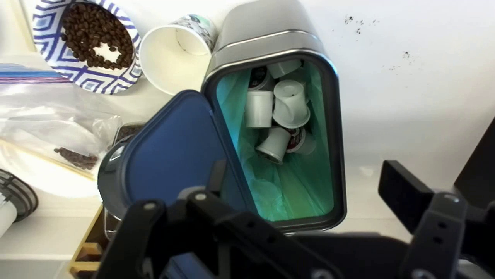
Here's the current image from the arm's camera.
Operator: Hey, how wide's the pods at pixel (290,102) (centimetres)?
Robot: 4.0 cm
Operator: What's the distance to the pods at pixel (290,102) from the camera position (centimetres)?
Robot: 34.3 cm
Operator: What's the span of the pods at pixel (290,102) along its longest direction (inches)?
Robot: 2.4 in
